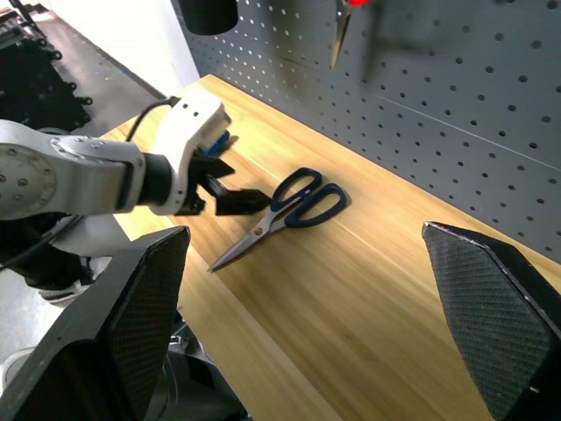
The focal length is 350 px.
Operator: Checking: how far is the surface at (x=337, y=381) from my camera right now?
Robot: The depth is 0.298 metres.
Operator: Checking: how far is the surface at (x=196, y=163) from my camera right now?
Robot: The depth is 0.328 metres.
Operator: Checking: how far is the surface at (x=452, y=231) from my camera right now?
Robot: The depth is 0.089 metres.
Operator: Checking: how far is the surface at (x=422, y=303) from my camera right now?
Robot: The depth is 0.321 metres.
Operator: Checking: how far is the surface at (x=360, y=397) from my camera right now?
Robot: The depth is 0.286 metres.
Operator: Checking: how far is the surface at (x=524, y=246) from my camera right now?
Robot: The depth is 0.361 metres.
